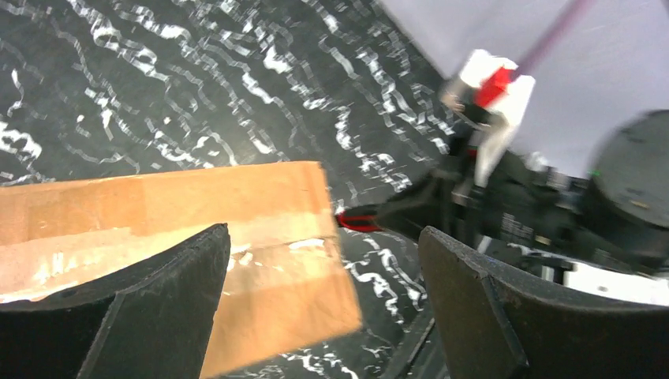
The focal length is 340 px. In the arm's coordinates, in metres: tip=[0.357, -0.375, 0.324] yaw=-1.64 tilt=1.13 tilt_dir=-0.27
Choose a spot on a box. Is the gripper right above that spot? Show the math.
Box: pixel (291, 298)
Spot straight below the gripper: (272, 244)
Gap right in the image ≈ 0.015 m
Gap up in the image ≈ -0.036 m
Image right, in the arm's axes = (cos(yaw), sin(yaw)) = (cos(-1.64), sin(-1.64)) = (-0.069, -0.998)
Image up, in the arm's axes = (-sin(yaw), cos(yaw)) = (0.998, -0.069)
Move = gap right × image right + gap up × image up = 0.015 × (-0.069, -0.998) + (-0.036) × (0.998, -0.069) = (-0.037, -0.012) m
Goal = tip + move = (0.357, -0.375) + (-0.037, -0.012) = (0.320, -0.387) m
Distance to move = √((-0.037)² + (-0.012)²) = 0.039 m
Lined up (within 0.02 m)? 0.039 ≥ 0.02, so no
